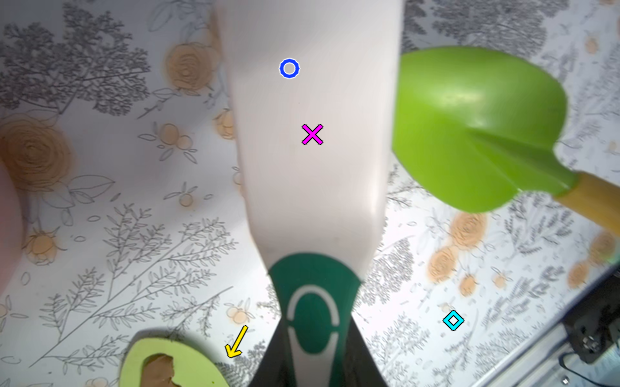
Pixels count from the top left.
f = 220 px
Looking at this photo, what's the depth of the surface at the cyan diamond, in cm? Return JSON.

{"answer_cm": 21.4}

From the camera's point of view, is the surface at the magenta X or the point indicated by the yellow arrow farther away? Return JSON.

{"answer": "point indicated by the yellow arrow"}

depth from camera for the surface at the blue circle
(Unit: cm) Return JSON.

{"answer_cm": 4.2}

